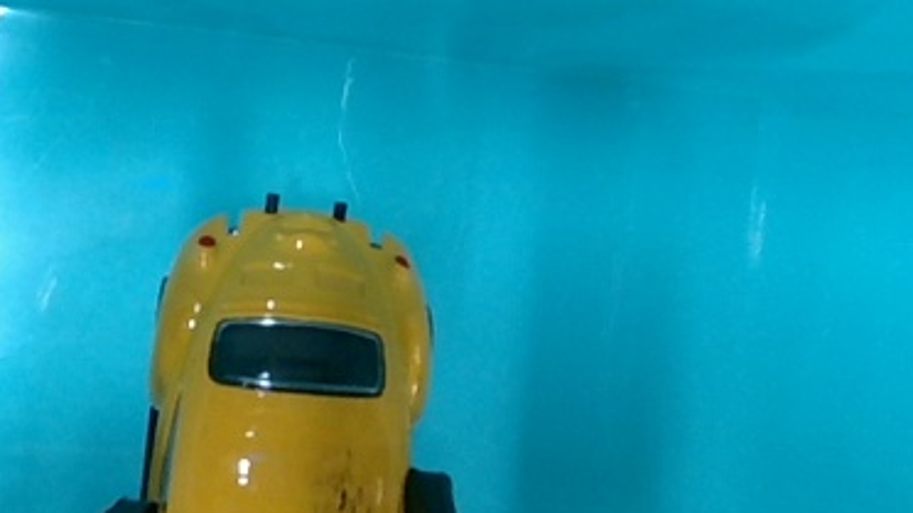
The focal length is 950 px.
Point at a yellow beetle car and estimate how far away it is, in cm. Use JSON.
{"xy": [290, 357], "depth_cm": 14.6}
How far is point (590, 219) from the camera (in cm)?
20.1
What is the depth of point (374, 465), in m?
0.143
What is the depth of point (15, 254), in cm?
18.5
